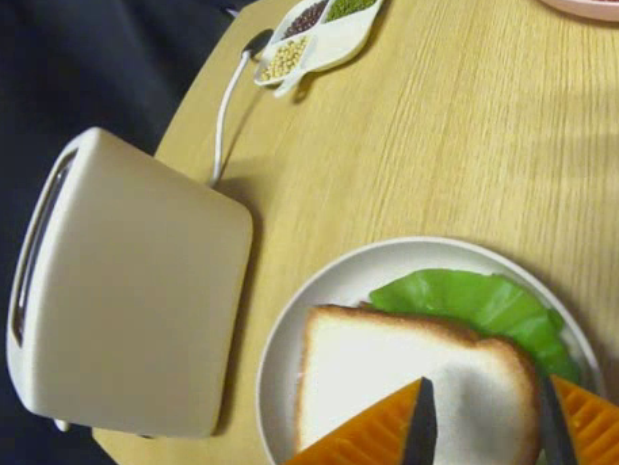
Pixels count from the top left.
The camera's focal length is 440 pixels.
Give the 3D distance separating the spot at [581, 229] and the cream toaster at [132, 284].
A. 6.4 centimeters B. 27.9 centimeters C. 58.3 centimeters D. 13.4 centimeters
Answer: B
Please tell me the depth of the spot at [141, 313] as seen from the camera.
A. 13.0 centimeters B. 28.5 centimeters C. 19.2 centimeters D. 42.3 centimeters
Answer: B
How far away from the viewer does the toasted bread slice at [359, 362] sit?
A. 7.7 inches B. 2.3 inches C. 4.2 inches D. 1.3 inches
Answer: A
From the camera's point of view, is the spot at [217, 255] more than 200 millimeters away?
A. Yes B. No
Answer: A
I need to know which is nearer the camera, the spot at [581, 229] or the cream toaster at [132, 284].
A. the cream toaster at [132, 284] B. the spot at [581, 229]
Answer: B
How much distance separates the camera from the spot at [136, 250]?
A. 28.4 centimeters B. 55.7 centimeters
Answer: A
